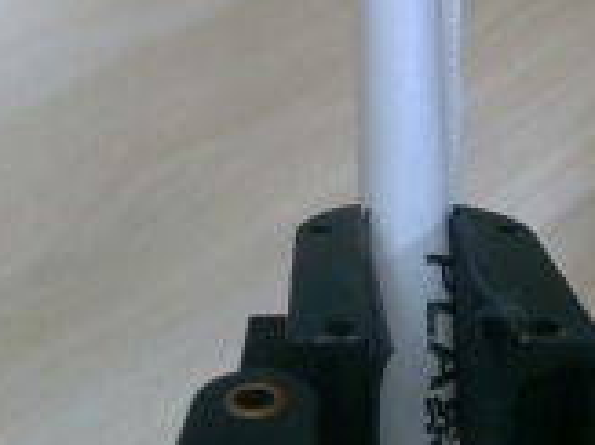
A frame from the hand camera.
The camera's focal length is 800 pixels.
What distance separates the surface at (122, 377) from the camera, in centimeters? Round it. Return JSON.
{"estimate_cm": 21}

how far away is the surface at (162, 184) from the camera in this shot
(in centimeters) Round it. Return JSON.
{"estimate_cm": 23}

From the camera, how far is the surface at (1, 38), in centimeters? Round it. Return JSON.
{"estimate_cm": 26}

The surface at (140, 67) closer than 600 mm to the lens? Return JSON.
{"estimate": true}

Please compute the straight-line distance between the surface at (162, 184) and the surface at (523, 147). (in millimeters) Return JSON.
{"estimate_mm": 107}

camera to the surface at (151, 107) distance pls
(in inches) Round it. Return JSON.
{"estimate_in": 10}

